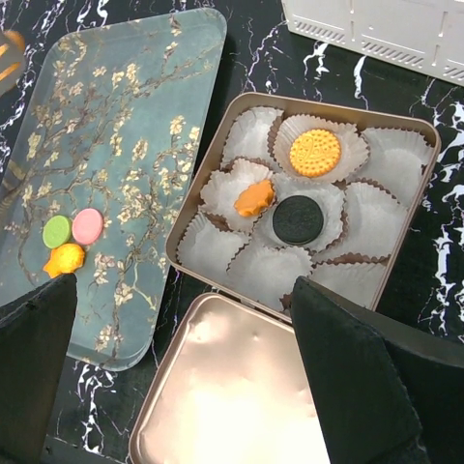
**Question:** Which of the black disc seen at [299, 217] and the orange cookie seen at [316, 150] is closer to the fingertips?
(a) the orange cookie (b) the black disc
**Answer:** b

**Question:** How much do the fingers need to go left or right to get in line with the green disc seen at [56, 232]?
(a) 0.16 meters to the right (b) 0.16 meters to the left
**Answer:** b

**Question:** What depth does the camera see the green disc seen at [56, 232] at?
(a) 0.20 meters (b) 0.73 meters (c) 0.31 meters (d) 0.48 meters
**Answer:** d

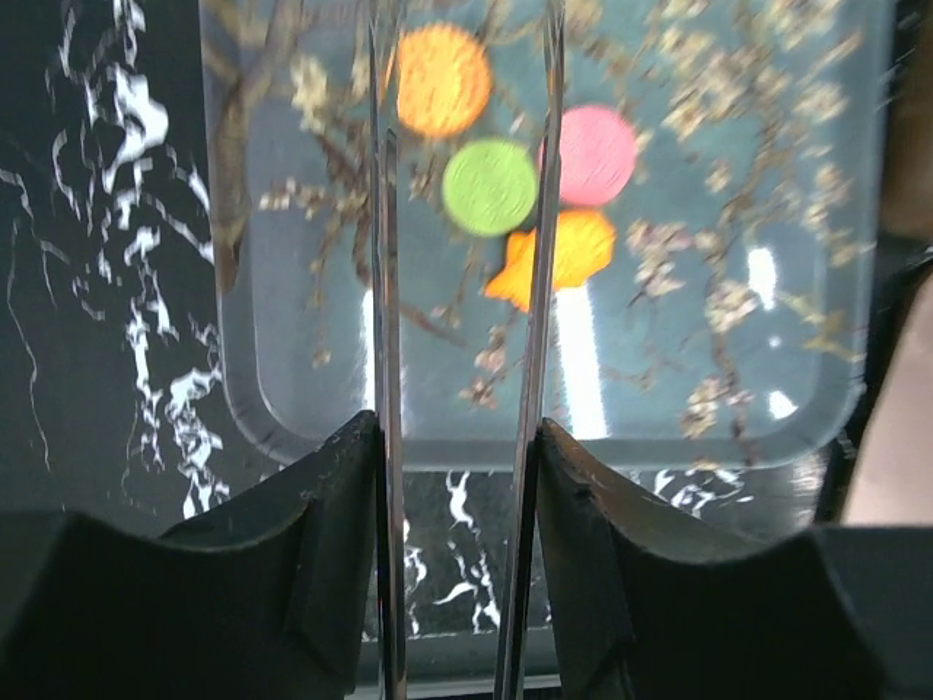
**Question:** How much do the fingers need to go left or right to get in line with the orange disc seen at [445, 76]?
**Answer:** 0.01 meters to the left

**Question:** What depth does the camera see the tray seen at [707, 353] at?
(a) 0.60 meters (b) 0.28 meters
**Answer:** b

